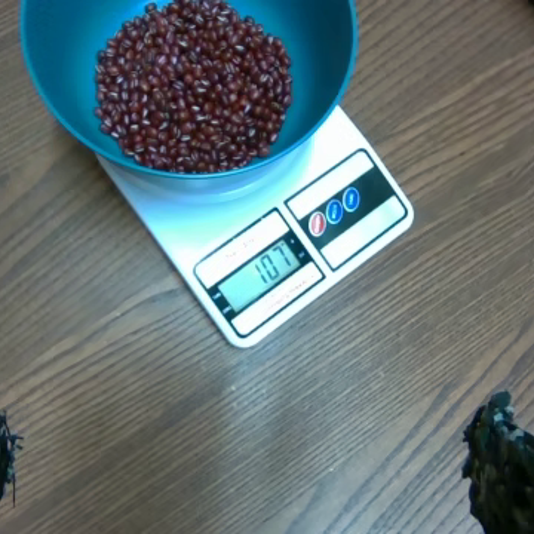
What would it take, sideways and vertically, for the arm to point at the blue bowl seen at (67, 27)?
Roughly 9.7 cm left and 7.6 cm up.
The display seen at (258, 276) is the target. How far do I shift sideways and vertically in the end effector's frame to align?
Aligning the claw with the display seen at (258, 276) in the gripper's frame takes 0.9 cm right and 6.6 cm down.
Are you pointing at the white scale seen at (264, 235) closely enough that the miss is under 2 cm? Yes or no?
no
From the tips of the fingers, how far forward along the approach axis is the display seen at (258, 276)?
I'd say 19.9 cm.
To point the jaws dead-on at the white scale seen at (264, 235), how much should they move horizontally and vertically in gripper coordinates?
Move the gripper 1.3 cm right and 4.3 cm down.
